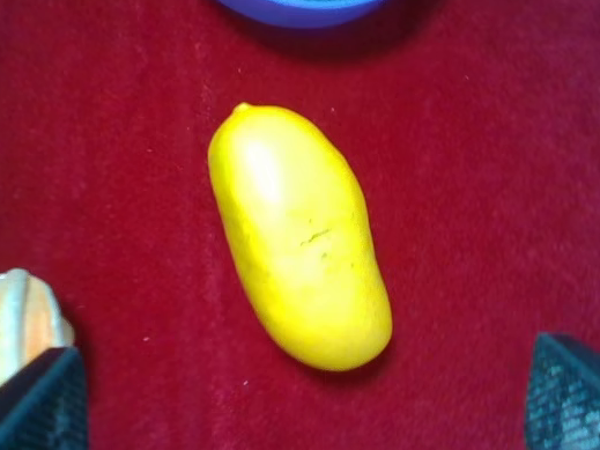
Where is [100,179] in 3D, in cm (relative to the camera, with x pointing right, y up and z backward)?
(-8.9, 2.0, -31.2)

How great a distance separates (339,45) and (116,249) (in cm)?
14.3

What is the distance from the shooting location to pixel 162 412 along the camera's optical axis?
1.028 ft

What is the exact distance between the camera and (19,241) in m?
0.30

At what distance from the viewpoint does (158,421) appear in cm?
31.3

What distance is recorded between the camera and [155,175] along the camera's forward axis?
0.32 metres

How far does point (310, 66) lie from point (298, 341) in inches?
5.24

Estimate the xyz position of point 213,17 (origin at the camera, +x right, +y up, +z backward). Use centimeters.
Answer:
(-4.0, 9.6, -32.6)

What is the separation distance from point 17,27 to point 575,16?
0.899 feet

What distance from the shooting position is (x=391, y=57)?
345 mm

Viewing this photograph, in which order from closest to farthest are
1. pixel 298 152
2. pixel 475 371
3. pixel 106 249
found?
pixel 298 152, pixel 106 249, pixel 475 371

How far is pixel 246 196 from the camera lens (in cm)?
27.4

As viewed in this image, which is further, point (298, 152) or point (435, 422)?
point (435, 422)

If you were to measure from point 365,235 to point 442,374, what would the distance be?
9.6 centimetres

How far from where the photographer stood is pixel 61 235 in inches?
12.09

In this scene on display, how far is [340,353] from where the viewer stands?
28.9cm

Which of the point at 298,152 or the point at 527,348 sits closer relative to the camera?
the point at 298,152

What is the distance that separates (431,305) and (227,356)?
4.00 inches

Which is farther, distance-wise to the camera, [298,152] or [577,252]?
[577,252]

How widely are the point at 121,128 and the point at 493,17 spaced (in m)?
0.19

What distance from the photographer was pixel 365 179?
33.9cm

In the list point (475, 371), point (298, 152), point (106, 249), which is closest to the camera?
point (298, 152)

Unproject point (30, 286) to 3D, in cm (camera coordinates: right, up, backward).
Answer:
(-10.6, -2.4, -27.8)
